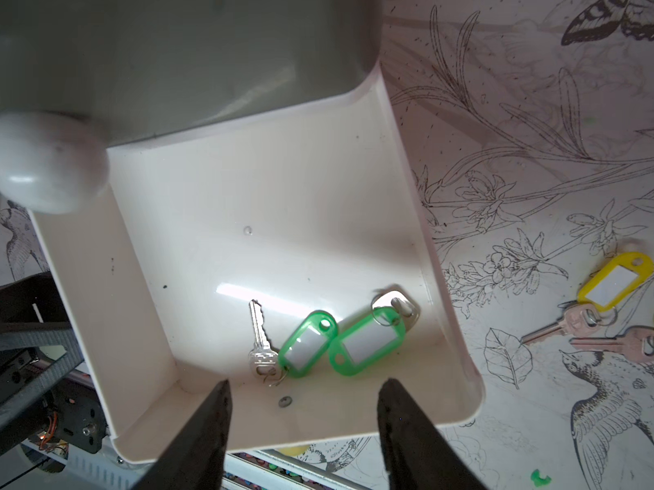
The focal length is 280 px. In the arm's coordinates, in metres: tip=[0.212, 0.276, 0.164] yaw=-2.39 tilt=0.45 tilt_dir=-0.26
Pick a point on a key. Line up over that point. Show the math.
Key: at (580, 323)
Going straight down, the gripper lands at: (342, 311)
Offset right in the image: about 0.170 m
Offset up in the image: about -0.018 m
Image right, in the arm's axes = (cos(yaw), sin(yaw)) = (cos(-2.39), sin(-2.39)) = (-0.731, -0.683)
Image up, in the arm's axes = (-sin(yaw), cos(yaw)) = (0.683, -0.731)
Move = offset right * image right + offset up * image up = 0.170 * (-0.731, -0.683) + (-0.018) * (0.683, -0.731) = (-0.137, -0.103) m
Goal = tip + move = (0.212, 0.276) + (-0.137, -0.103) = (0.075, 0.173) m
Distance to move = sqrt((-0.137)^2 + (-0.103)^2) = 0.171 m
Already lined up (within 0.02 m)? 0.171 >= 0.02, so no
